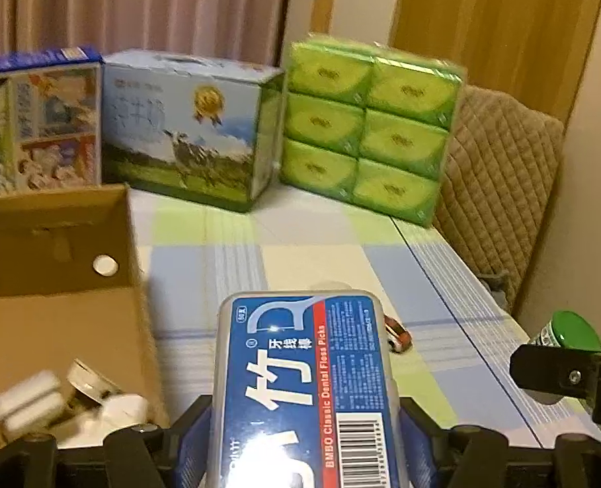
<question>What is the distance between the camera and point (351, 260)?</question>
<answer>67.3 centimeters</answer>
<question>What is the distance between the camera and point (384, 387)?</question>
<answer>13.4 centimeters</answer>
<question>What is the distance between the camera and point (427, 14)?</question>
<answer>83.1 centimeters</answer>
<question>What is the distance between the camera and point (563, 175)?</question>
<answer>106.5 centimeters</answer>
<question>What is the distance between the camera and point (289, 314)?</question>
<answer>15.5 centimeters</answer>
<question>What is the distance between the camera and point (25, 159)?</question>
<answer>59.5 centimeters</answer>
